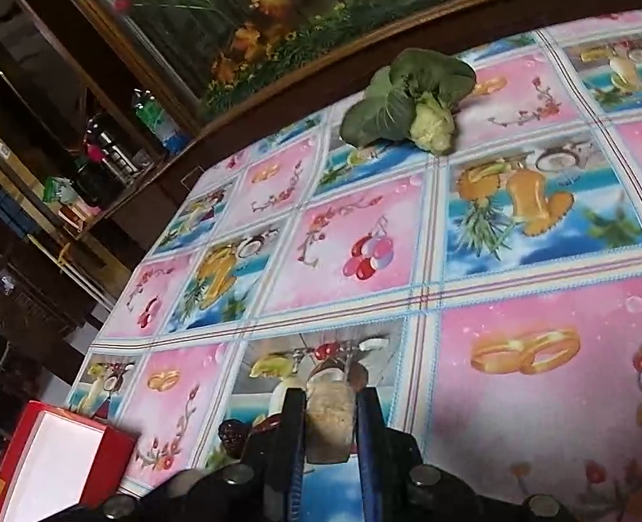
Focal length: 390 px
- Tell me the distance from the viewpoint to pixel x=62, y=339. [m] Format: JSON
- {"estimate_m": 1.074}
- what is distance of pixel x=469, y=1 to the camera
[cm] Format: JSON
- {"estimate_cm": 85.3}
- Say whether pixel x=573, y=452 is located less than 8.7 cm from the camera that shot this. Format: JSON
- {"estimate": false}
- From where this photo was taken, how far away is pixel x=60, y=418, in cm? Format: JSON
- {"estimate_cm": 36.3}
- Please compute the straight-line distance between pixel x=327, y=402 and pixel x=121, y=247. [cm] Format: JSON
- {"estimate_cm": 230.4}
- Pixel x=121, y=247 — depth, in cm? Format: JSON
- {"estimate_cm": 208.8}
